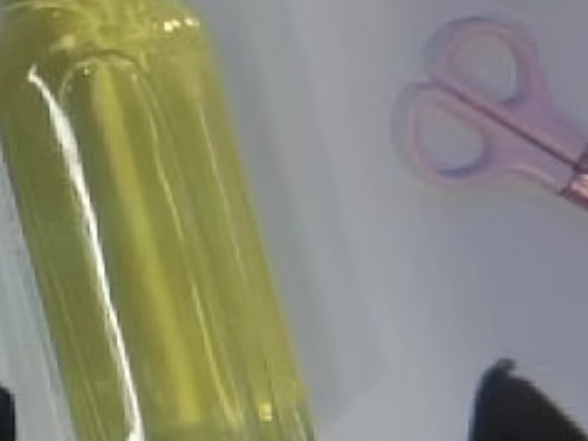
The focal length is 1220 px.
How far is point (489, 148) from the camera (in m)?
0.37
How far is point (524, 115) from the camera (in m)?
0.37
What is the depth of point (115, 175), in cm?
30.3
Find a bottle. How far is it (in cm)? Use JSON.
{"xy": [95, 71], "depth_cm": 30.4}
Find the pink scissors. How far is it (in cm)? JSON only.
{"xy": [526, 138], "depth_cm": 37.3}
